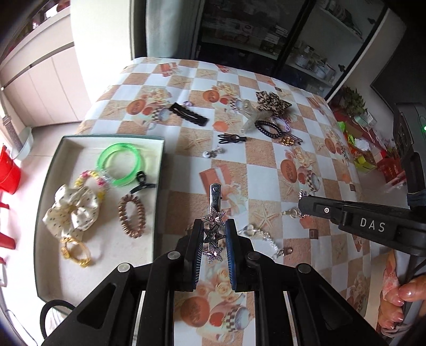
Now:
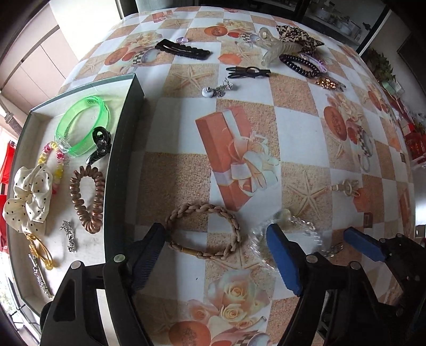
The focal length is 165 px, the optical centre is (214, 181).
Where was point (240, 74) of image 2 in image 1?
[226, 140]
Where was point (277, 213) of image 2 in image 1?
[245, 227]
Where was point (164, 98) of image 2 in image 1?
[179, 155]
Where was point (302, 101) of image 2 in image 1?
[265, 158]
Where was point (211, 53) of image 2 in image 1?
[208, 120]
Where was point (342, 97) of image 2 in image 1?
[299, 150]
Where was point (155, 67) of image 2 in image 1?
[169, 127]
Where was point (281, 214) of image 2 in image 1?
[247, 228]
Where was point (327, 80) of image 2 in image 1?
[288, 138]
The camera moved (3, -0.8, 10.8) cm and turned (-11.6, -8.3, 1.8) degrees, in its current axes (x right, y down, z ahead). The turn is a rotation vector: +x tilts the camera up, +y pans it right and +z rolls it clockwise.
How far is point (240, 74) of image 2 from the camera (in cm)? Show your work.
In image 1: (226, 140)
Lens distortion: too large to triangulate
Depth ≈ 16.5 cm
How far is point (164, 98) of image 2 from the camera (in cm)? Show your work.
In image 1: (179, 155)
Lens distortion: too large to triangulate
Depth ≈ 15.5 cm
